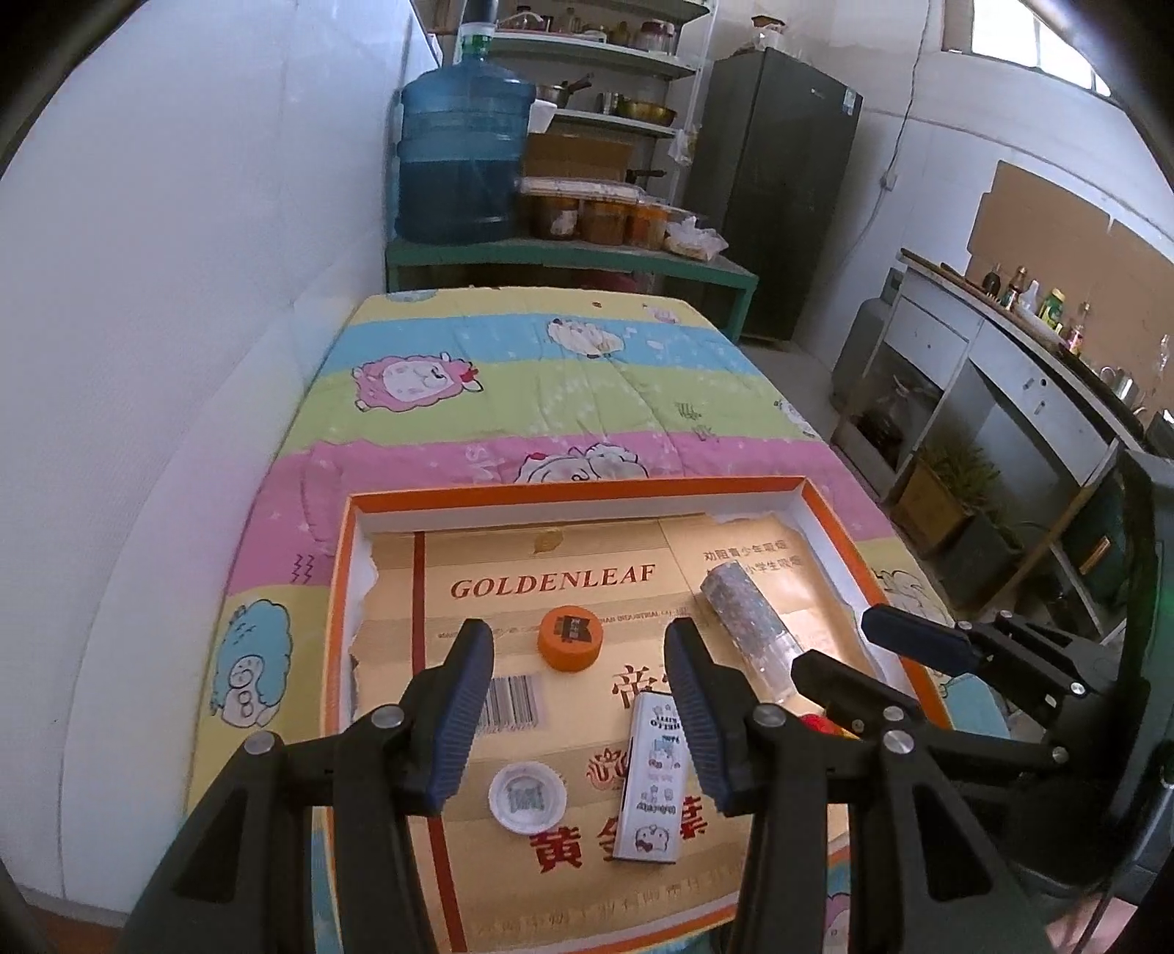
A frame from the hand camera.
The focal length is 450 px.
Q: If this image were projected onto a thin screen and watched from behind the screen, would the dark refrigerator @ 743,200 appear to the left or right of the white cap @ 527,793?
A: Left.
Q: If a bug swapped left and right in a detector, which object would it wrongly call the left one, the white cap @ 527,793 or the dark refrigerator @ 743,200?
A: The dark refrigerator.
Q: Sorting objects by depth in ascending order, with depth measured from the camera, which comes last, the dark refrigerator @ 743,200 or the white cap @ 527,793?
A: The dark refrigerator.
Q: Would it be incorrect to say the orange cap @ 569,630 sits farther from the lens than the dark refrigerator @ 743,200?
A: Yes.
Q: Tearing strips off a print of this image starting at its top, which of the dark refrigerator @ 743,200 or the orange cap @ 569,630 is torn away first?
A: The dark refrigerator.
